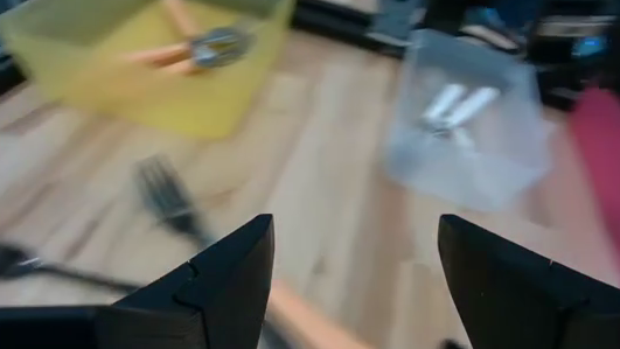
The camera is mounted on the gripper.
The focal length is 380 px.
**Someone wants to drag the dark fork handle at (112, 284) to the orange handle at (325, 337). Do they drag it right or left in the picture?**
right

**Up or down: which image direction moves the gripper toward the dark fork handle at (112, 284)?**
down

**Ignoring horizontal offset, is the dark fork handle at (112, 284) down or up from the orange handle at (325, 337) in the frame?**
up

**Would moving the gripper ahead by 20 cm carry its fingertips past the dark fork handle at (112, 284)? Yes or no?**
yes

